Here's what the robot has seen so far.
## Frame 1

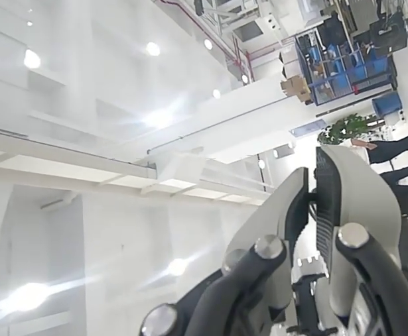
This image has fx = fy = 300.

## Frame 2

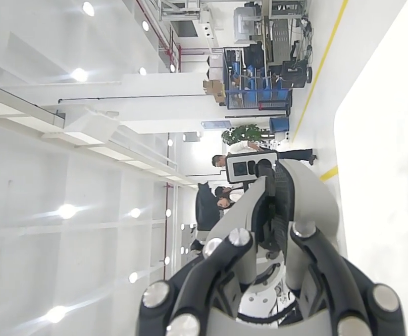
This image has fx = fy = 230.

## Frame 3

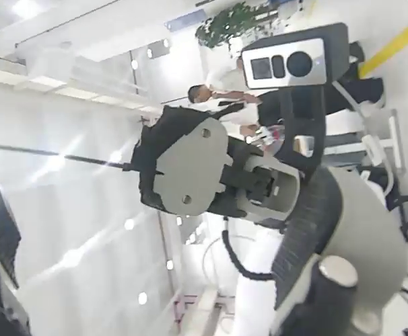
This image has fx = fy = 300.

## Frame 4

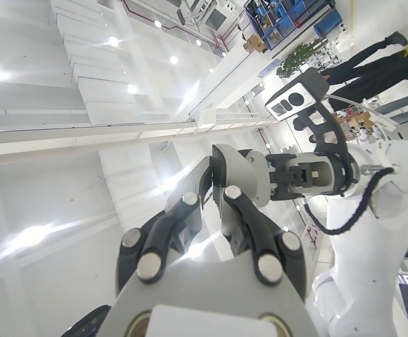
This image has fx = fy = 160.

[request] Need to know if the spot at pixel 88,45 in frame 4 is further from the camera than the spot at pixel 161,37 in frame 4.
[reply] no
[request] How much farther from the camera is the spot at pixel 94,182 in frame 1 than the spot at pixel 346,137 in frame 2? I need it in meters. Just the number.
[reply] 4.98
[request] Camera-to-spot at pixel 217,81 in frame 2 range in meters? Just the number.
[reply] 5.04
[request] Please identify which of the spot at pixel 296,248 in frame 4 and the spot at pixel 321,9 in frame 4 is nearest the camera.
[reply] spot at pixel 296,248 in frame 4
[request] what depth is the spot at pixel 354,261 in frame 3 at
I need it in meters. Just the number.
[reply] 0.08
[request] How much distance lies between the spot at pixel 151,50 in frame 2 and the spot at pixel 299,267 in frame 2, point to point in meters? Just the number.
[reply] 7.36
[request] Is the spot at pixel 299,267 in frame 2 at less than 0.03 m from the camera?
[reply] no
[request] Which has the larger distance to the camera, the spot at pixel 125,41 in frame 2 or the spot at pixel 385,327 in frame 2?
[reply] spot at pixel 125,41 in frame 2
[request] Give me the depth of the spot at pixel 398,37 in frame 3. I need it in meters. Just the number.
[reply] 2.28
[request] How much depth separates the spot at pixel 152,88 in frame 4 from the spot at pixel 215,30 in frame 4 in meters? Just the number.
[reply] 0.73
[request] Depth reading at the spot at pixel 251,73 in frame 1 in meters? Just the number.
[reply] 6.81
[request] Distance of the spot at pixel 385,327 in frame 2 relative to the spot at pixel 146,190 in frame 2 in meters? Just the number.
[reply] 7.14
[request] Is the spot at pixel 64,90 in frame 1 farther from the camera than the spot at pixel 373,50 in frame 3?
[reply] yes
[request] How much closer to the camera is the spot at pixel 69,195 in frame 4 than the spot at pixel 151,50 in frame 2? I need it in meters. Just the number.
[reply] 2.64
